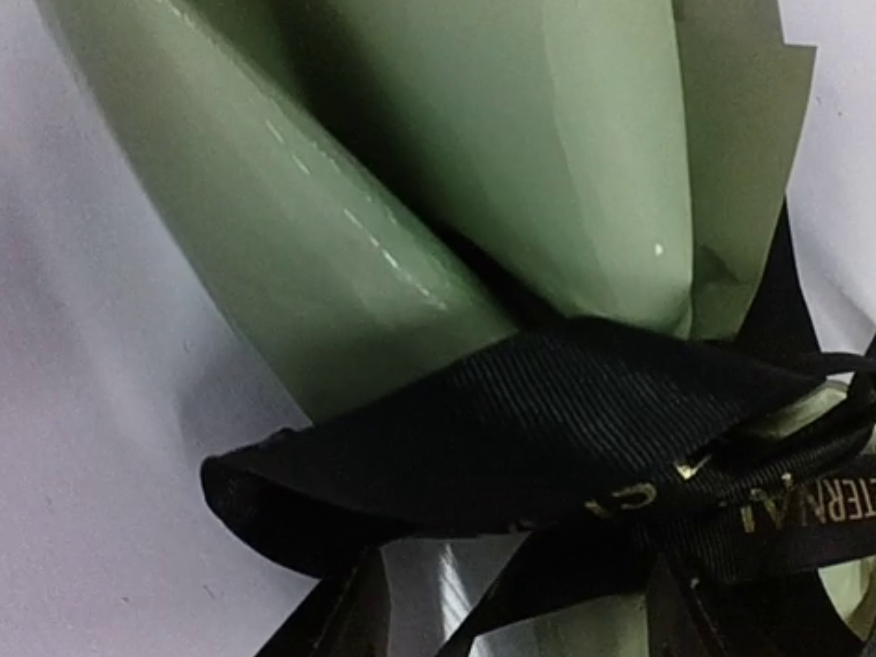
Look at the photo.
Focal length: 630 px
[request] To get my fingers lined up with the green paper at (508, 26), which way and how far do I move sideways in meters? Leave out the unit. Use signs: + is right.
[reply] -0.003
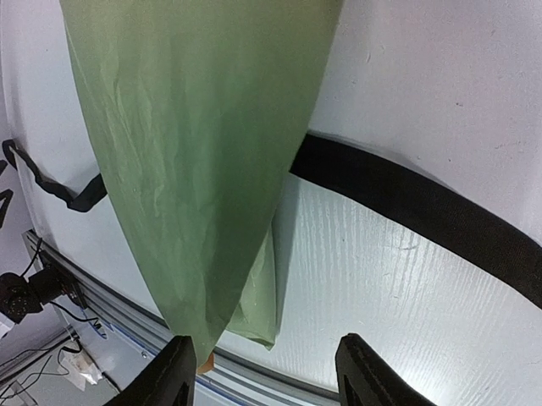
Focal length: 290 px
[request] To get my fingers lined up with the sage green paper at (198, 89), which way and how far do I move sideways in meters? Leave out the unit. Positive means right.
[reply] -0.038
